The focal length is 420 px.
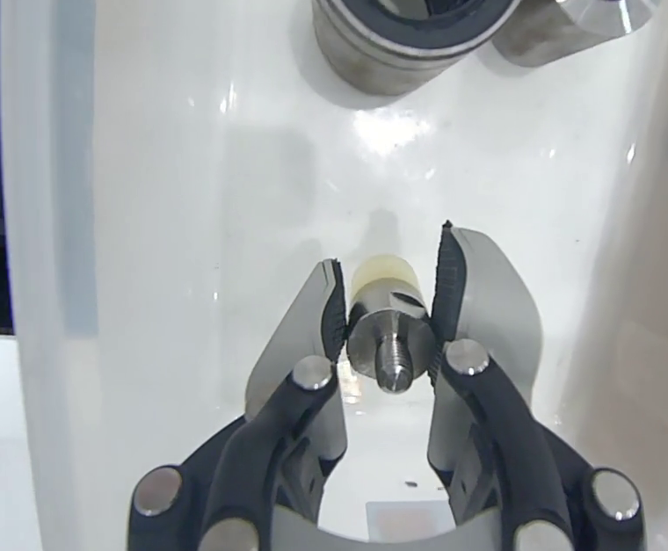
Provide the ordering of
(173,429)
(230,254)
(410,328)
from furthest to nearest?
(173,429) → (230,254) → (410,328)

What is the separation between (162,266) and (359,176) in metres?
0.085

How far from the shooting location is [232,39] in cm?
15.3

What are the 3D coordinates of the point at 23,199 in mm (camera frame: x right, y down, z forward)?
(-49, -12, 72)

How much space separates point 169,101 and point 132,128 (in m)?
0.017

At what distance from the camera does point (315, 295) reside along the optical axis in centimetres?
11.1

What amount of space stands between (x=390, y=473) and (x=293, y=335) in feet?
0.463

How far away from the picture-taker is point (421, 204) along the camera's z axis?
6.75 inches

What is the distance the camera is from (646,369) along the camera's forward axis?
152 mm

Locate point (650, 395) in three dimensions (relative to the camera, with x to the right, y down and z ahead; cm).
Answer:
(12.6, 4.9, 14.9)

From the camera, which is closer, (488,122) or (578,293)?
(488,122)

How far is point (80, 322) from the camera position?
86mm

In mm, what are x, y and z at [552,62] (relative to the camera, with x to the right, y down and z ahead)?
(87, -87, 154)

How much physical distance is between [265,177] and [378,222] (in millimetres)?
48

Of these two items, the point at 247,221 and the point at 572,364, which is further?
the point at 572,364

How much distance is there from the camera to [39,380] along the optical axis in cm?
8.1

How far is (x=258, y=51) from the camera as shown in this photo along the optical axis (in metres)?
0.155

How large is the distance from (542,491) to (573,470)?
0.049ft

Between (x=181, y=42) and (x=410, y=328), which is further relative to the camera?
(x=181, y=42)

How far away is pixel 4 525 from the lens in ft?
3.194

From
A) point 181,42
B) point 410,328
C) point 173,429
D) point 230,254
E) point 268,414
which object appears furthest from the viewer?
point 173,429

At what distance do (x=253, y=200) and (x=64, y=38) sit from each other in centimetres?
10.1

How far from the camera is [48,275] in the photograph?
0.251 ft
